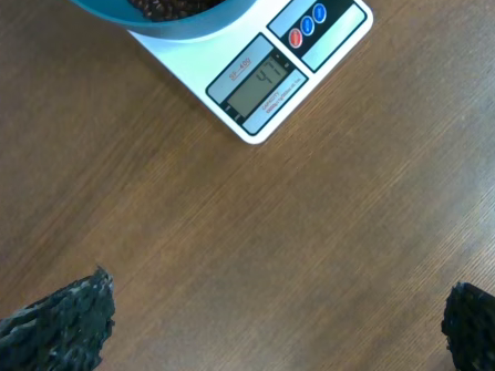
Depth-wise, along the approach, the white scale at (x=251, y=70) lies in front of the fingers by 23.1 cm.
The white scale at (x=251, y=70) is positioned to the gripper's left.
